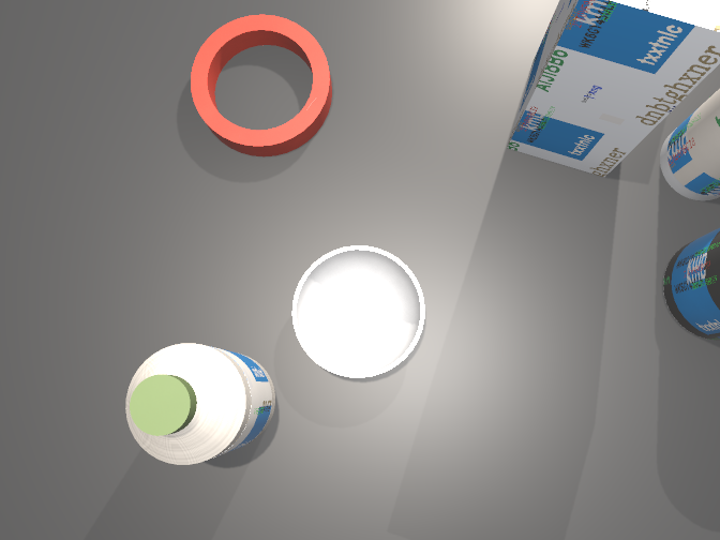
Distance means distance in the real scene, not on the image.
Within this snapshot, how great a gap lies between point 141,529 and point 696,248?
1.373 feet

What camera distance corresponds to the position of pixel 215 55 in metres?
0.550

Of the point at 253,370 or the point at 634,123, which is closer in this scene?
the point at 634,123

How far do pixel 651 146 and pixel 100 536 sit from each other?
18.93 inches

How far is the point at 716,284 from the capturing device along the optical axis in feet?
1.457

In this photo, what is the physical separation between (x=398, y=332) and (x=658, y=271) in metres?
0.194

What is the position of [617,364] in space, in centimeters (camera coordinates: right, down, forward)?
(18.3, 6.7, 52.6)

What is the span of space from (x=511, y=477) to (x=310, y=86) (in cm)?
32.0

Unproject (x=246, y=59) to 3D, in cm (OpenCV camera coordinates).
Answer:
(-8.5, -15.9, 57.3)

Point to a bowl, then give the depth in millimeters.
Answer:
[358, 311], 535 millimeters

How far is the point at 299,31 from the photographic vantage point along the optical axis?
54.9 cm

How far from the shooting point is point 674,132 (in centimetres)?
53.0

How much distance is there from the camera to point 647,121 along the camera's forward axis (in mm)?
437

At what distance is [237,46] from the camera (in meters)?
0.564

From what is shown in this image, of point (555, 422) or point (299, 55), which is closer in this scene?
point (555, 422)

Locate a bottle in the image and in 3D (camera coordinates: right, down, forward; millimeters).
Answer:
(198, 403), at (-84, 69, 395)

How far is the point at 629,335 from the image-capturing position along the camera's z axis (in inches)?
20.82

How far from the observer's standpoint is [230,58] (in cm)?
57.2

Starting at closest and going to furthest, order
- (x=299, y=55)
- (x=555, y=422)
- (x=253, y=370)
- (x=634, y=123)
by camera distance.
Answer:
(x=634, y=123)
(x=253, y=370)
(x=555, y=422)
(x=299, y=55)
